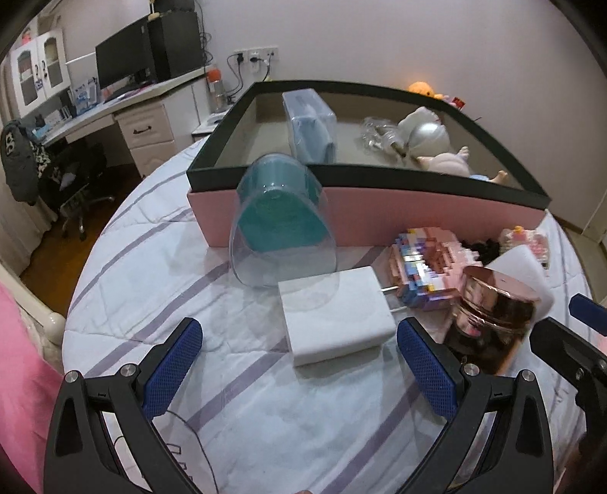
Any idea how far the point at column 232, row 242 is from the point at column 193, row 228?
A: 0.078 m
B: 0.047 m
Answer:
A: 0.078 m
What depth would a depth sensor at the camera report for the point at column 232, row 242?
A: 0.098 m
B: 0.172 m
Answer:
A: 0.098 m
i need the depth for the point at column 140, row 176
A: 2.649 m
B: 1.476 m
Answer:
B: 1.476 m
Estimate the camera's range to the point at column 294, row 339.
A: 0.154 m
B: 0.092 m
Answer:
B: 0.092 m
What's the depth to the point at column 174, row 331?
A: 0.148 m
B: 0.051 m
C: 0.087 m
Answer:
C: 0.087 m
Determine whether the point at column 250, row 123 is located at a distance greater than 0.1 m from the camera.
A: No
B: Yes
Answer:
B: Yes
